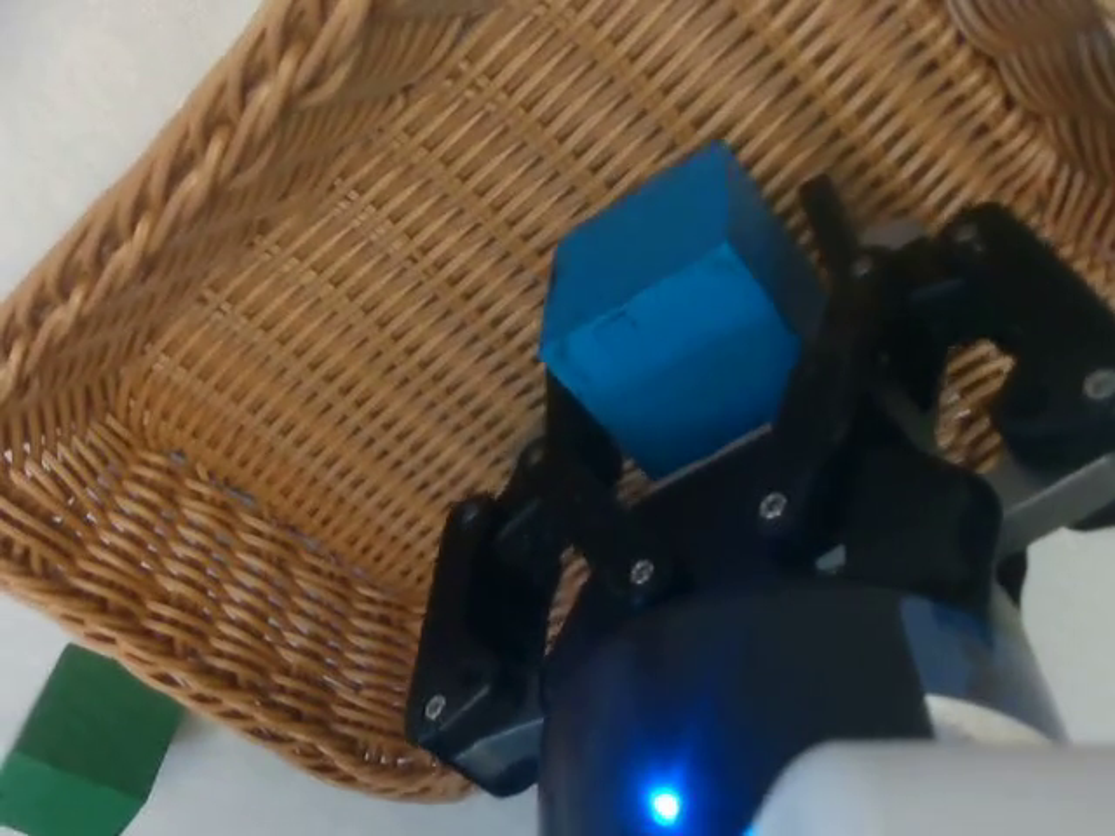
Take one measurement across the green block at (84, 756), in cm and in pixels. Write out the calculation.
True span ~ 4.8 cm
Endpoints: (25, 725), (148, 791)
Apparent span = sqrt((148 - 25)**2 + (791 - 725)**2) = 140 px
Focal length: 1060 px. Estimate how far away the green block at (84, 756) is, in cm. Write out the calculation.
Depth = focal length * true span / apparent span = 1060 * 4.8 / 140 = 36.3 cm
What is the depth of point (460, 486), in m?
0.324
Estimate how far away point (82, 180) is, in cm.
28.2
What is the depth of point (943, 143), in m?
0.255
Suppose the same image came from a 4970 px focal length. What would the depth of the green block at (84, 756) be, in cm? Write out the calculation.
Depth = focal length * true span / apparent span = 4970 * 4.8 / 140 = 170.4 cm
